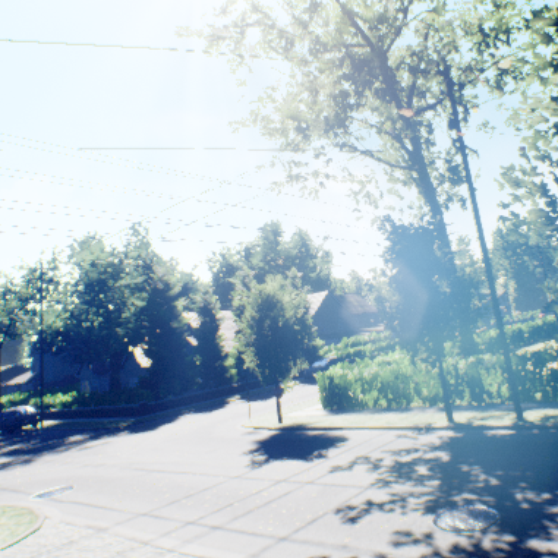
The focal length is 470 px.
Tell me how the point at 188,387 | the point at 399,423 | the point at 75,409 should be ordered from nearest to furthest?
the point at 399,423 → the point at 188,387 → the point at 75,409

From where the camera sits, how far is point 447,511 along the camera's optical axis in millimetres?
8698

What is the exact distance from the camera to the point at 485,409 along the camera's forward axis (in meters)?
16.5

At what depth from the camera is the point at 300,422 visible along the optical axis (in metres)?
20.6

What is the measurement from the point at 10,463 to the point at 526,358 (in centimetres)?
2243

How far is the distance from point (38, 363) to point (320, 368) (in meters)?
49.7

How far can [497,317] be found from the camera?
14.3m

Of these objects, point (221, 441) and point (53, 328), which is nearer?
point (221, 441)

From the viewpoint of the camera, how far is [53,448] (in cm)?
2614

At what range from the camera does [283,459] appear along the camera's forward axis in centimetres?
1513

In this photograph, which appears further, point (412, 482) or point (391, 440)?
point (391, 440)

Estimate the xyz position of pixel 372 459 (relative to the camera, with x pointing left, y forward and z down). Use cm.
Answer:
(-267, 1322, 486)

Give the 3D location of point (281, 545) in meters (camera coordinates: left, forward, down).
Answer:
(-0.15, 8.79, 4.55)

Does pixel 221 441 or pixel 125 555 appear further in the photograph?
pixel 221 441

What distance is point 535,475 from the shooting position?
9.59m

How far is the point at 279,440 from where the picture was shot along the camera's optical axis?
18273 mm

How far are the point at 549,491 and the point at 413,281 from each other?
26.5ft

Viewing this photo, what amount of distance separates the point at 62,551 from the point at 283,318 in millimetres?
11222

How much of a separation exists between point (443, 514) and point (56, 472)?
620 inches

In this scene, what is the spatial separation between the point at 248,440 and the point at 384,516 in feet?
35.6

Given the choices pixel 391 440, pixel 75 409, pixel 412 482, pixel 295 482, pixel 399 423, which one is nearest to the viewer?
pixel 412 482

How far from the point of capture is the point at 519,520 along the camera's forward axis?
7.74 m

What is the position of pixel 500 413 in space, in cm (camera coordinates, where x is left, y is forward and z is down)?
(-748, 1537, 447)
